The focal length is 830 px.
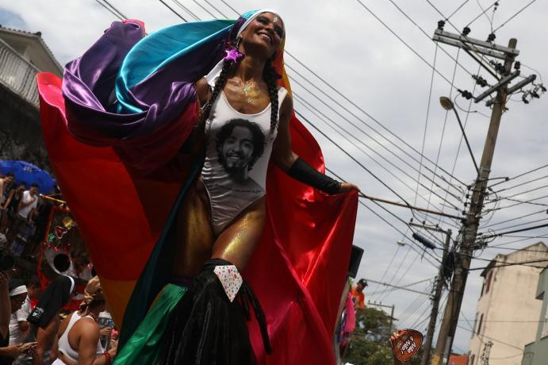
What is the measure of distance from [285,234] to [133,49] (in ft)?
4.07

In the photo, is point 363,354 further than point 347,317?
Yes

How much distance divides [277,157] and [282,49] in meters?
0.58

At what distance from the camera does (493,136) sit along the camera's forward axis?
19534 millimetres

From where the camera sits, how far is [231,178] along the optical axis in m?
3.88

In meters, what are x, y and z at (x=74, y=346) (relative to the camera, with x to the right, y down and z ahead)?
(-1.41, 1.16, 5.77)

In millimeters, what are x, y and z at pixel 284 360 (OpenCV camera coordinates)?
(49, 849, 3937)

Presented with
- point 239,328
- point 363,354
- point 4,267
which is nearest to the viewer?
point 239,328

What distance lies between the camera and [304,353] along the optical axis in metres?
4.04

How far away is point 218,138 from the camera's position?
393cm

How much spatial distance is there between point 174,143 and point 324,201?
1.02 m

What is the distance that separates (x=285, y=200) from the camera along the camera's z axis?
4472mm

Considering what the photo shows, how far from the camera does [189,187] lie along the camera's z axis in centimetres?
392

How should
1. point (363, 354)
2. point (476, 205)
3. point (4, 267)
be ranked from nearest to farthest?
point (4, 267), point (476, 205), point (363, 354)

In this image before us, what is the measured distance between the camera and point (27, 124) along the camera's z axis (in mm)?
20635

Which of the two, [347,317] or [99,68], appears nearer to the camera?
[99,68]

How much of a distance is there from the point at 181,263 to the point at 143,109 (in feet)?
2.39

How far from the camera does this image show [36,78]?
14.1ft

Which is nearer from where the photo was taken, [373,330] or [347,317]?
[347,317]

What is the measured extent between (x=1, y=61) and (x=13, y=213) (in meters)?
6.21

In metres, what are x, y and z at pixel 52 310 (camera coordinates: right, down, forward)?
(-1.94, 1.12, 7.14)

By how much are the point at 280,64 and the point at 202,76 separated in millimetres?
461

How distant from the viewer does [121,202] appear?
4.34 metres
